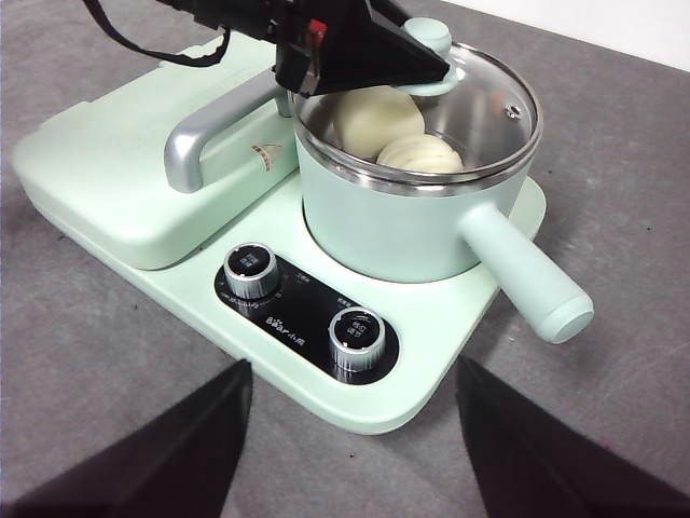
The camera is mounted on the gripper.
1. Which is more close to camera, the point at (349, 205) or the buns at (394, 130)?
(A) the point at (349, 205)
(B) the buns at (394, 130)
A
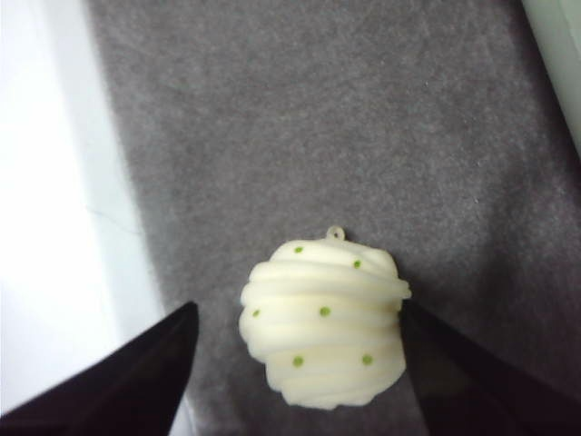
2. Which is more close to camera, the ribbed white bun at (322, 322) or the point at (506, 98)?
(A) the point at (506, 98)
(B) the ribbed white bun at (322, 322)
B
